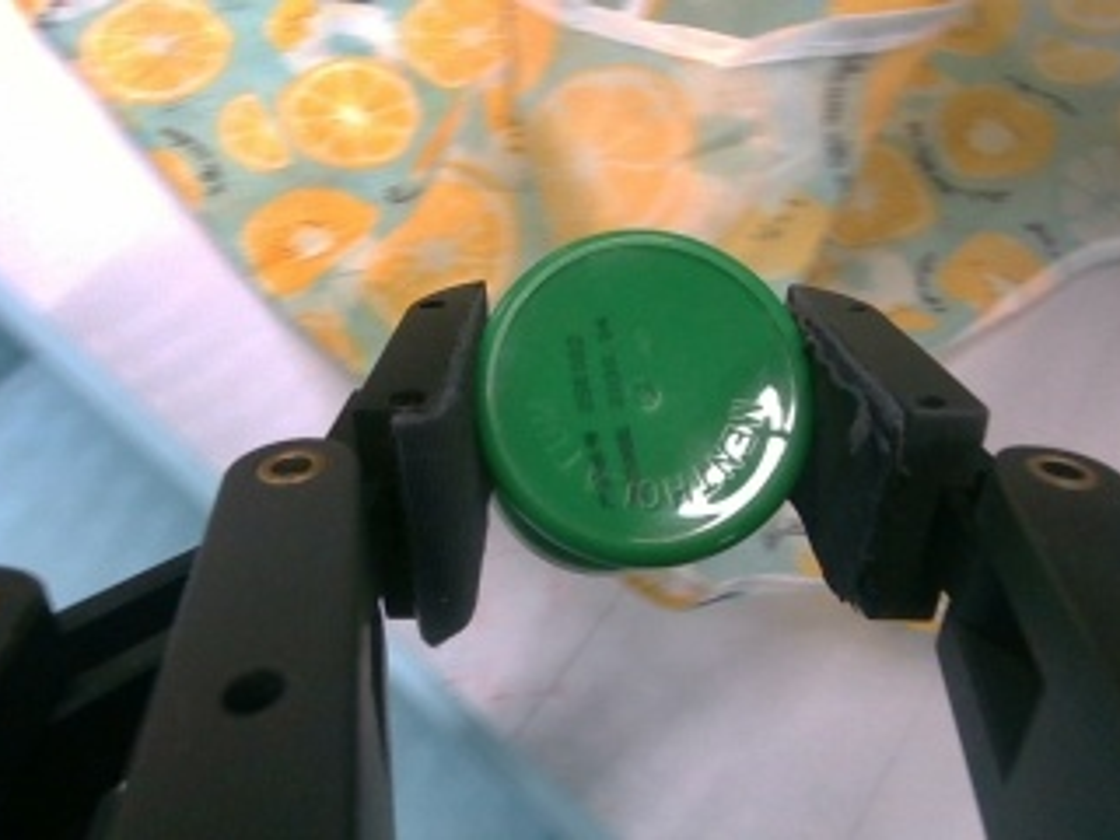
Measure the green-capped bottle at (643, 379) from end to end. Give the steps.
Actual size ≈ 3.6 cm
Opposite edges: (634, 231), (655, 566)
Size in the image = √((655 - 634)² + (566 - 231)²) = 336 px
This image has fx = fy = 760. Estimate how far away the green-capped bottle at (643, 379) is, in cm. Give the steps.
Depth = focal length · actual size / size in the image = 760 · 3.6 / 336 = 8.1 cm
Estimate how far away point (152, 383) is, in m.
0.240
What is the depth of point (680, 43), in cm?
16.8
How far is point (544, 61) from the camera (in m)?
0.188
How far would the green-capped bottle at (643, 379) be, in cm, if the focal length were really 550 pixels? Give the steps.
Depth = focal length · actual size / size in the image = 550 · 3.6 / 336 = 5.9 cm
